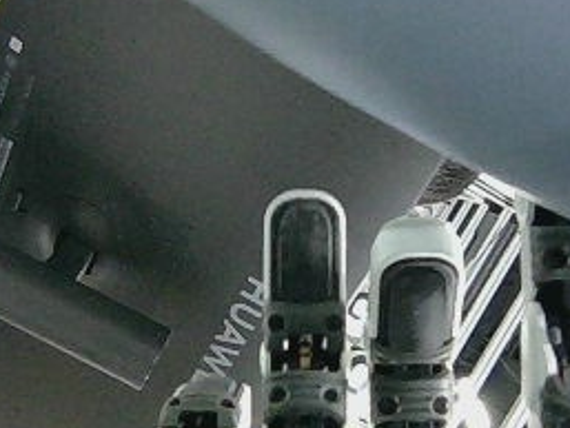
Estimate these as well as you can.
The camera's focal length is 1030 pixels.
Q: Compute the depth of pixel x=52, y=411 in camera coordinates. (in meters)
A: 0.728
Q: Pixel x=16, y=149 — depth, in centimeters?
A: 63.7
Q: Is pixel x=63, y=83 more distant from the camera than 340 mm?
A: Yes
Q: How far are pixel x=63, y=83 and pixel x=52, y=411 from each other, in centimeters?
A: 25.0
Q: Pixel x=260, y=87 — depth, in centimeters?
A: 56.0
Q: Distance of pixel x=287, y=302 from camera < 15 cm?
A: No
